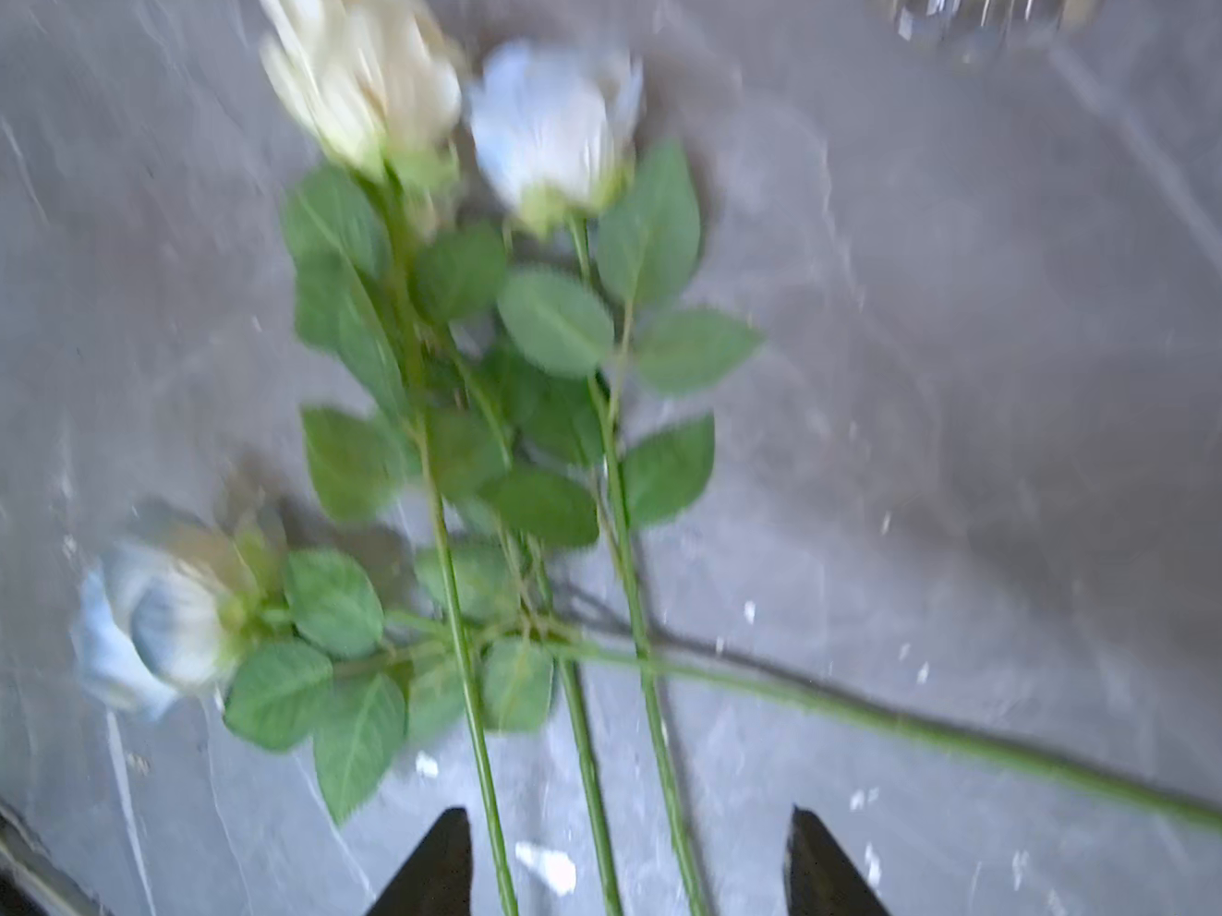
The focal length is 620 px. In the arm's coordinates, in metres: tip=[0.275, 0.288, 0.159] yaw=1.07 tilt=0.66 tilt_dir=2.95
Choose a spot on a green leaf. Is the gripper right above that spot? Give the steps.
Green leaf: pixel (668, 466)
Where the gripper would land: (707, 692)
Error right in the picture ~ -0.014 m
Error up in the picture ~ 0.082 m
Picture right, in the arm's axes = (cos(yaw), sin(yaw)) = (cos(1.07), sin(1.07)) = (0.480, 0.877)
Picture up, in the arm's axes = (-sin(yaw), cos(yaw)) = (-0.877, 0.480)
Move = error right * picture right + error up * picture up = -0.014 * (0.480, 0.877) + 0.082 * (-0.877, 0.480) = (-0.079, 0.027) m
Target = tip + move = (0.275, 0.288) + (-0.079, 0.027) = (0.196, 0.315) m
Length of the move = sqrt((-0.079)**2 + 0.027**2) = 0.083 m
Lined up (within 0.02 m)? 0.083 >= 0.02, so no
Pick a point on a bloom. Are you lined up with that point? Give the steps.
Bloom: pixel (551, 101)
Where the gripper would land: (707, 692)
Error right in the picture ~ -0.048 m
Error up in the picture ~ 0.196 m
Picture right, in the arm's axes = (cos(yaw), sin(yaw)) = (cos(1.07), sin(1.07)) = (0.480, 0.877)
Picture up, in the arm's axes = (-sin(yaw), cos(yaw)) = (-0.877, 0.480)
Move = error right * picture right + error up * picture up = -0.048 * (0.480, 0.877) + 0.196 * (-0.877, 0.480) = (-0.195, 0.052) m
Target = tip + move = (0.275, 0.288) + (-0.195, 0.052) = (0.080, 0.340) m
Length of the move = sqrt((-0.195)**2 + 0.052**2) = 0.202 m
Lined up (within 0.02 m)? 0.202 >= 0.02, so no
